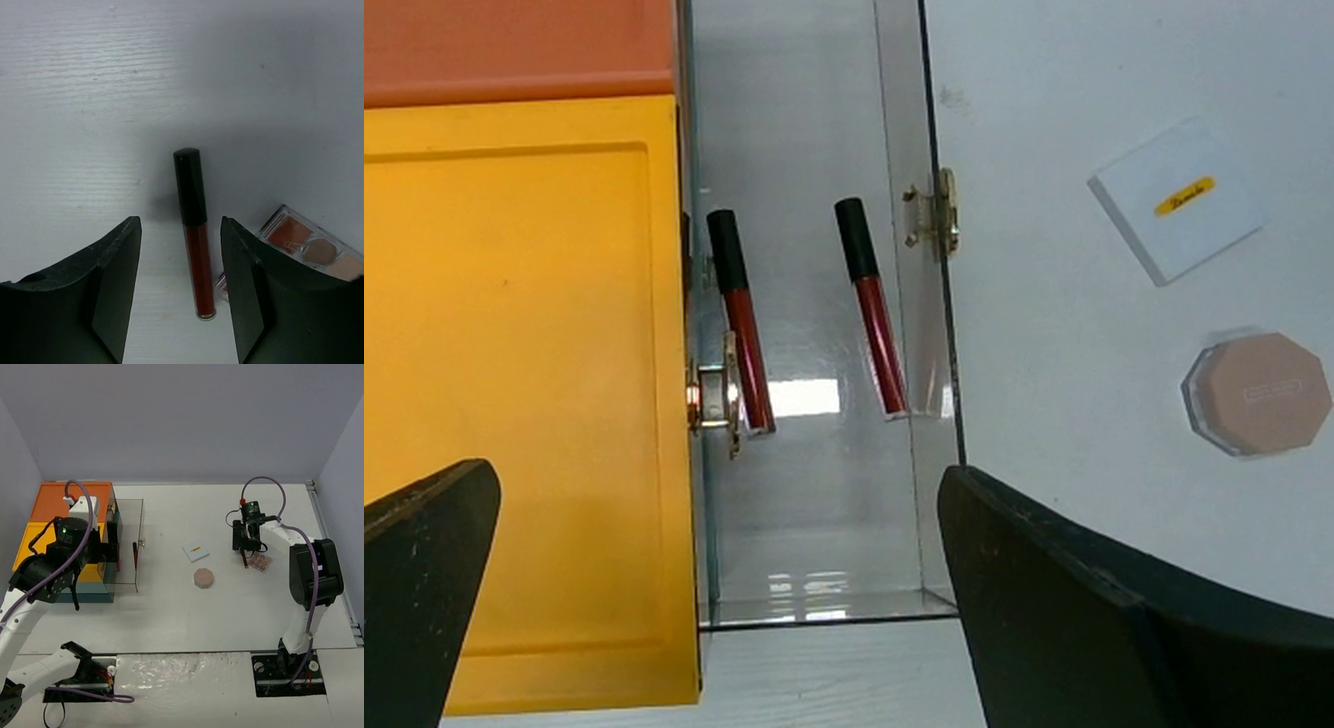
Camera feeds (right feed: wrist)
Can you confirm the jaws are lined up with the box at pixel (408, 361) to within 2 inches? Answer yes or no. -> no
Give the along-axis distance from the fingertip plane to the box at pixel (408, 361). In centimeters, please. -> about 5.2 centimeters
